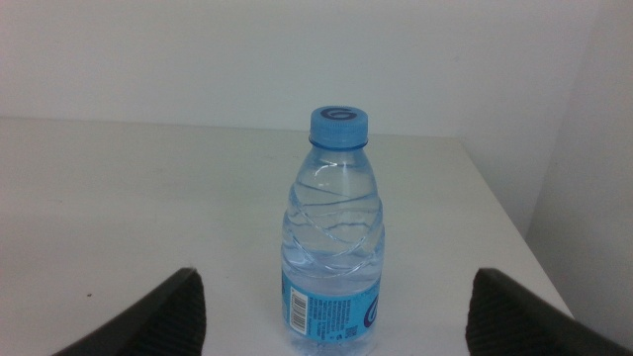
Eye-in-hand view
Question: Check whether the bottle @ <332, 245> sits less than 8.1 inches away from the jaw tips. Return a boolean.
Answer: true

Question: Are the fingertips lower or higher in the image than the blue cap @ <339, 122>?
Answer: In the image, the fingertips appear lower than the blue cap @ <339, 122>.

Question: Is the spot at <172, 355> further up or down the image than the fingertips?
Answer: The spot at <172, 355> is further down in the image.

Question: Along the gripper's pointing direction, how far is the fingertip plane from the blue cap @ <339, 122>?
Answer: 12.6 centimeters more.

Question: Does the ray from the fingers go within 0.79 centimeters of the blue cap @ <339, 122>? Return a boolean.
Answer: false

